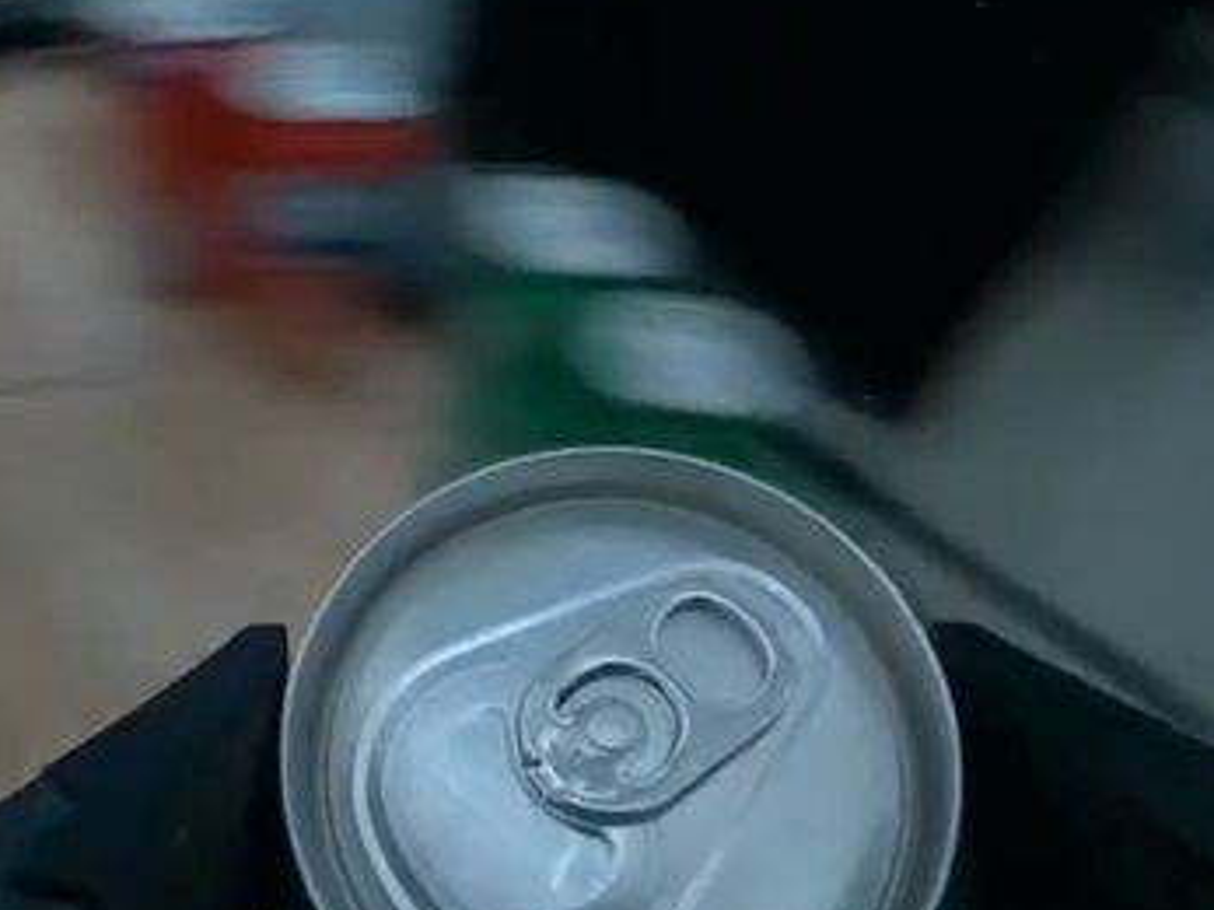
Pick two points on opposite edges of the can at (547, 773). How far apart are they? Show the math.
Actual size: about 5.3 cm
Edge pixels: (281, 777), (960, 768)
Size in the image = sqrt((960 - 281)^2 + (777 - 768)^2) = 679 px
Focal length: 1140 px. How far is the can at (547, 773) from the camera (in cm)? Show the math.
Distance = focal length * actual size / size in the image = 1140 * 5.3 / 679 = 8.9 cm
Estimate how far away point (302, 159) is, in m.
0.434
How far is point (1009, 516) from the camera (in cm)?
175.9
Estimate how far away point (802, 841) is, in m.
0.086
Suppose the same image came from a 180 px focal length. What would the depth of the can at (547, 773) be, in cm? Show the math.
Distance = focal length * actual size / size in the image = 180 * 5.3 / 679 = 1.4 cm
